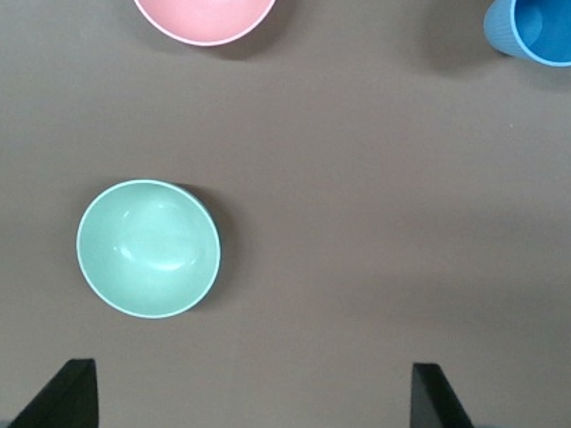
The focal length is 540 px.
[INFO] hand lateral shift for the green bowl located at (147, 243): Left by 14 centimetres.
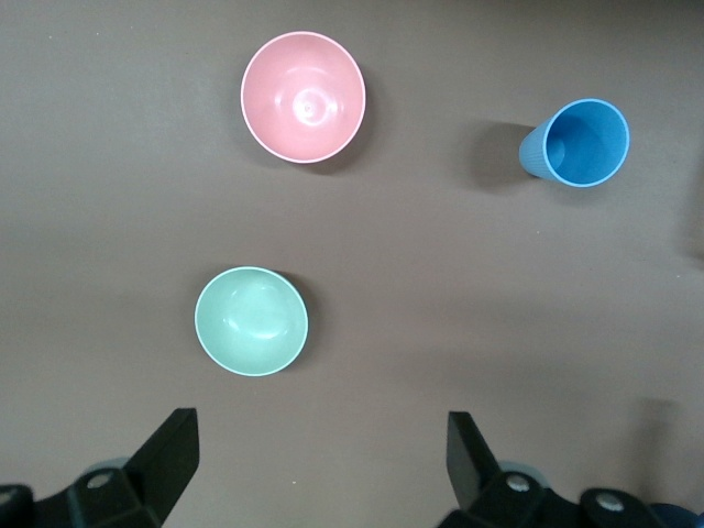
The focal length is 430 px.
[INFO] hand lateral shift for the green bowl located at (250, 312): Left by 12 centimetres.
